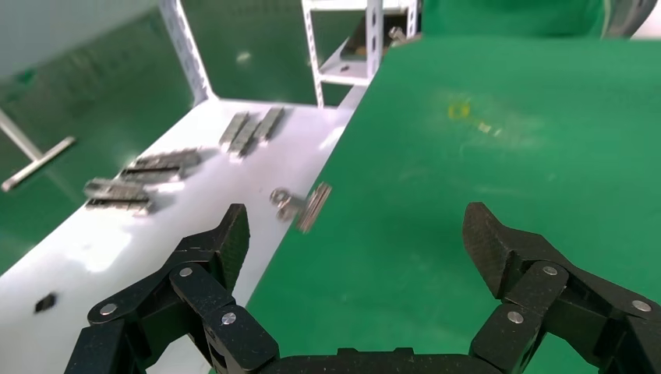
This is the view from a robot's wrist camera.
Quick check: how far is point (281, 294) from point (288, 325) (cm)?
Point (288, 325) lies at a distance from point (281, 294) of about 3.4 cm.

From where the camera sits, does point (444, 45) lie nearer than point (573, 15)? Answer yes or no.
yes

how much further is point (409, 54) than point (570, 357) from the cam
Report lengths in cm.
Measured from the camera, point (409, 54) sits behind point (570, 357) by 40.3 cm.

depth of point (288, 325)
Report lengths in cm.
Measured from the camera, point (288, 325) is 31.9 cm away.

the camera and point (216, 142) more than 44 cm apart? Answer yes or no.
yes

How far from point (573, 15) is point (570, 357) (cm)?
Going straight from point (570, 357) to point (573, 15) covers 130.4 cm.

